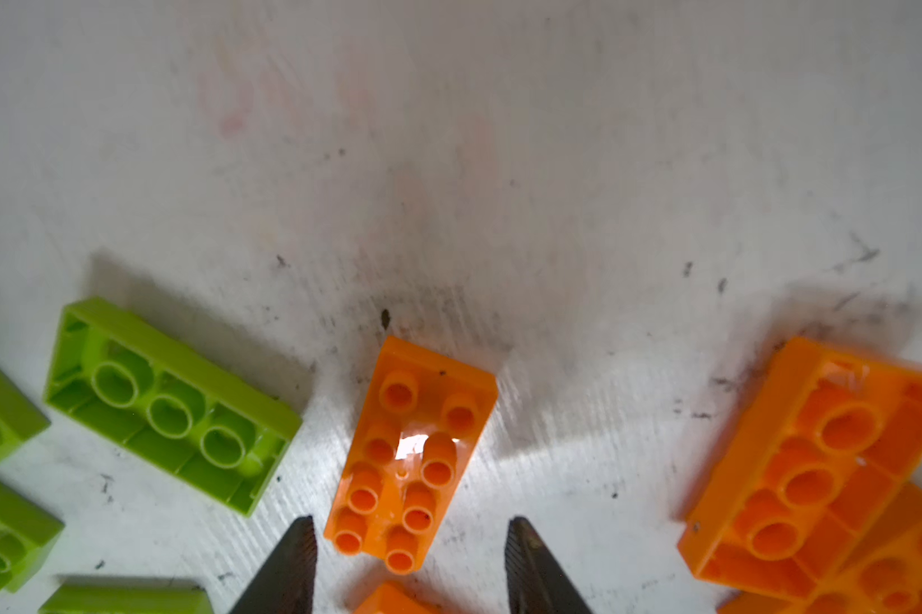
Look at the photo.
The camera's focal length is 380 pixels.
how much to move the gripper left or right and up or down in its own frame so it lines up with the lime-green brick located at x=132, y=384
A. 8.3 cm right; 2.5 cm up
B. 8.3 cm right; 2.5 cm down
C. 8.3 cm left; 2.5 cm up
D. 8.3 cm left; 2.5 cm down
C. 8.3 cm left; 2.5 cm up
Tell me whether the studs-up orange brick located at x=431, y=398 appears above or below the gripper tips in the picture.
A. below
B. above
B. above
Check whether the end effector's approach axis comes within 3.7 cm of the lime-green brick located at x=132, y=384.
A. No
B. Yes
A. No
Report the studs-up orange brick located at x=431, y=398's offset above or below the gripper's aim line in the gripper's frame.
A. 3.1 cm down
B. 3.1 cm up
B. 3.1 cm up
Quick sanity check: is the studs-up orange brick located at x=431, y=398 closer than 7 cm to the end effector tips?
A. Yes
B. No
A. Yes
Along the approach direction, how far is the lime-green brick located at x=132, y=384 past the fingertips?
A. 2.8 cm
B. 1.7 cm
A. 2.8 cm
